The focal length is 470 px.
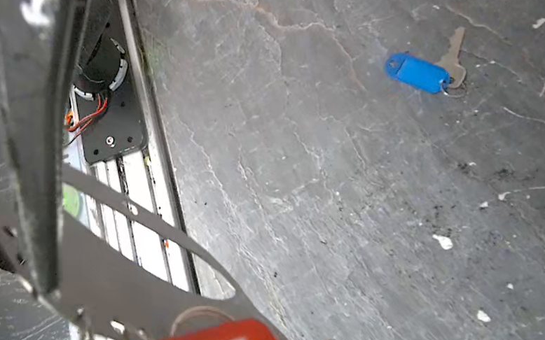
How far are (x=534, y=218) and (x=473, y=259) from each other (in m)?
0.048

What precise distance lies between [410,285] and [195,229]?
172 mm

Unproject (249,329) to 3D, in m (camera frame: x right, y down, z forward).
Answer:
(-0.007, 0.037, 0.125)

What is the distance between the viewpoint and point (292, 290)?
0.430 meters

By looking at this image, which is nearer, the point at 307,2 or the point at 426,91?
the point at 426,91

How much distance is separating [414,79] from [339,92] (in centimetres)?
5.7

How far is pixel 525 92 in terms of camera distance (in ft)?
1.489

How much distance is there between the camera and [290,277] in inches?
17.02

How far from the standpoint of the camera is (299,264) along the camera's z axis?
435 millimetres

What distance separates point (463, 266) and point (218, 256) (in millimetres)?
181

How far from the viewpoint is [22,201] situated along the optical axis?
0.071m

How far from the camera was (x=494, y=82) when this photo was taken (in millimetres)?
459

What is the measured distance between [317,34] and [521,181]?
0.623 ft

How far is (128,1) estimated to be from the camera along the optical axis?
524 millimetres

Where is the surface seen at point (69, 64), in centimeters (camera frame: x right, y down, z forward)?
(-3.4, -1.7, 7.4)

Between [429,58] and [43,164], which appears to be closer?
[43,164]

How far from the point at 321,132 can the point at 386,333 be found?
0.520 ft

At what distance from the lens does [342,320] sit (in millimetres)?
421

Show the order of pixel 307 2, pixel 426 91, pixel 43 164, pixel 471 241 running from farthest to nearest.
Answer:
1. pixel 307 2
2. pixel 426 91
3. pixel 471 241
4. pixel 43 164

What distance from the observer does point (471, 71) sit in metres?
0.463

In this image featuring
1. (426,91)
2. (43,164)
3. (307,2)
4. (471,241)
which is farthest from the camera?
(307,2)

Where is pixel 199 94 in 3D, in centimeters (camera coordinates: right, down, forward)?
(-7.6, -7.2, 48.5)
